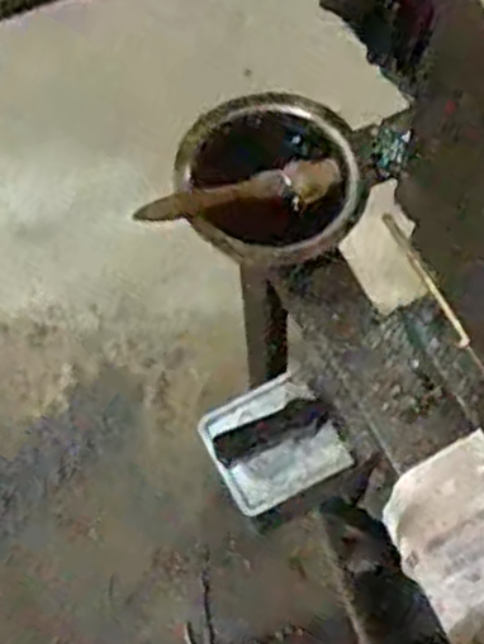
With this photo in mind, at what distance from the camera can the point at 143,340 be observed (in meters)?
1.477

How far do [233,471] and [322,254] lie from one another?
172 mm

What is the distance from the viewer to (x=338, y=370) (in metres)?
0.676

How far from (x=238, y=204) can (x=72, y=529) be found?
0.829 meters

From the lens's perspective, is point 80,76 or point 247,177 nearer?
point 247,177

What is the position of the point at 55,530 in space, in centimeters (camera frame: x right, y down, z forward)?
(-28.3, 31.7, 134.3)

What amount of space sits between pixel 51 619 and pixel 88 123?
73.0 cm

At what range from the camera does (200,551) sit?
4.301 feet

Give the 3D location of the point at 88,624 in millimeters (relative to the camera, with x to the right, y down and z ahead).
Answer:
(-226, 443, 1280)

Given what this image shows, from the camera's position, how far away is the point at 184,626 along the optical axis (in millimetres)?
1254

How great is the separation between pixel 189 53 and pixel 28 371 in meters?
0.546

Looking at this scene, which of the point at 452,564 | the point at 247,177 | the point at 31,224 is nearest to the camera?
the point at 452,564

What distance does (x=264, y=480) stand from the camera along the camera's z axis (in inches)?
26.23

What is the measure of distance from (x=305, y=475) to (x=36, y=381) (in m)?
0.856

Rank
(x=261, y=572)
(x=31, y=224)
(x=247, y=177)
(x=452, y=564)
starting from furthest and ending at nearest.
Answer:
(x=31, y=224), (x=261, y=572), (x=247, y=177), (x=452, y=564)

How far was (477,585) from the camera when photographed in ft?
1.870

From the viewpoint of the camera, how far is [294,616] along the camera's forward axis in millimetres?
1251

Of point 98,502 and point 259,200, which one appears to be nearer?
point 259,200

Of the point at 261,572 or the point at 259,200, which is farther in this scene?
the point at 261,572

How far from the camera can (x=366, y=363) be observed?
2.193 ft

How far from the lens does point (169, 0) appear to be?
1.370 metres

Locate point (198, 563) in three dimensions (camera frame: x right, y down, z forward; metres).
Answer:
(-0.066, 0.360, 1.306)

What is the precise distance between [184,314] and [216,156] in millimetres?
828
